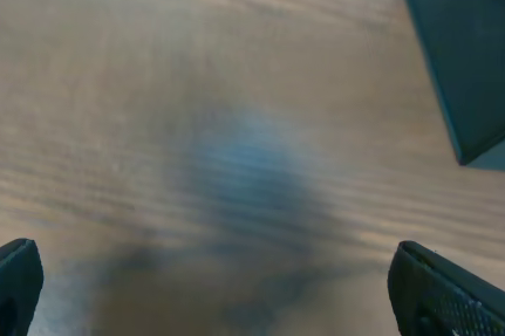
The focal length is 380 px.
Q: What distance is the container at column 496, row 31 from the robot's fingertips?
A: 9.1 in
